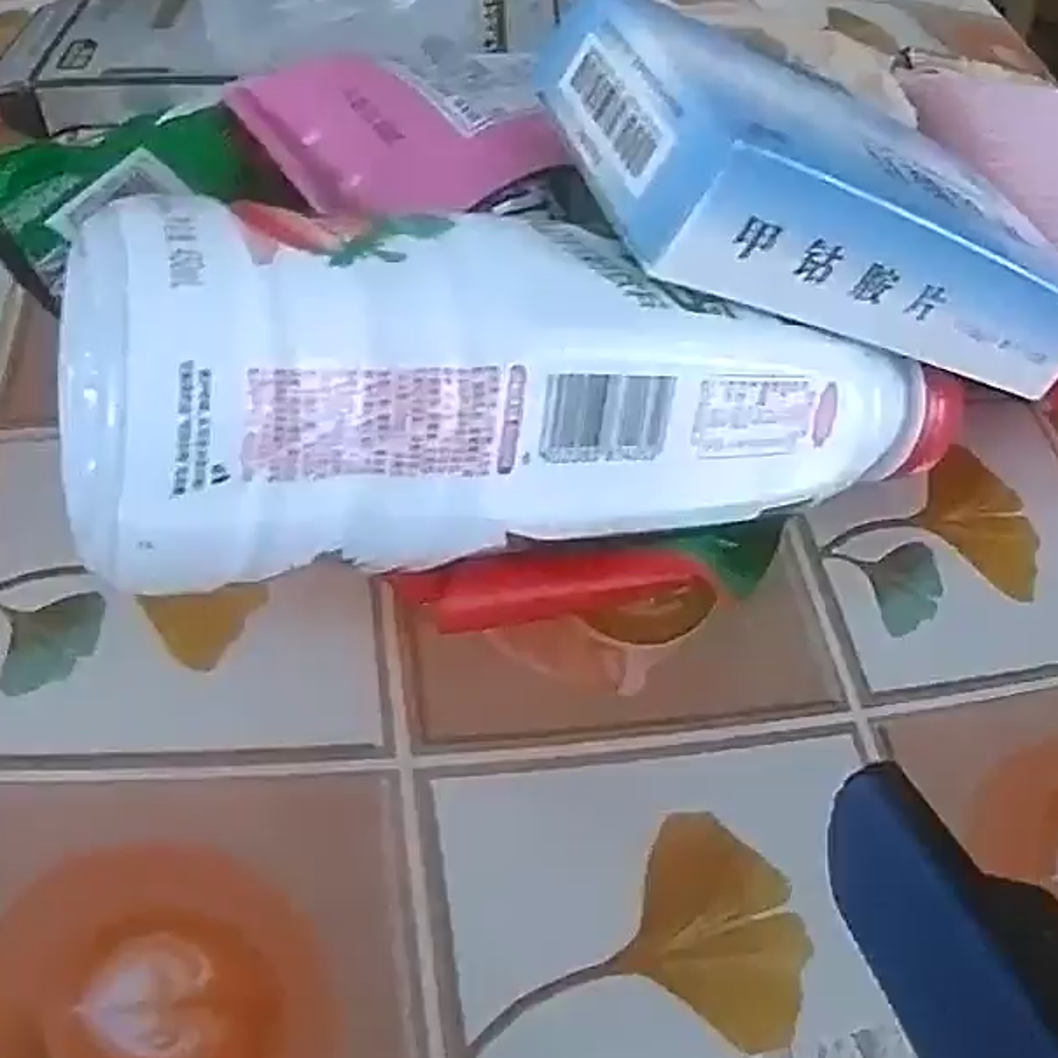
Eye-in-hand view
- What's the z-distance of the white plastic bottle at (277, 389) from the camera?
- 14.9 cm
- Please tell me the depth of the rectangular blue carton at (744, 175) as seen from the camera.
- 16.8 cm
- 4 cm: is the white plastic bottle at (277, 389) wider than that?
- yes
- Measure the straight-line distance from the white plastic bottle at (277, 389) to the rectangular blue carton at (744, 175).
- 8.6 cm
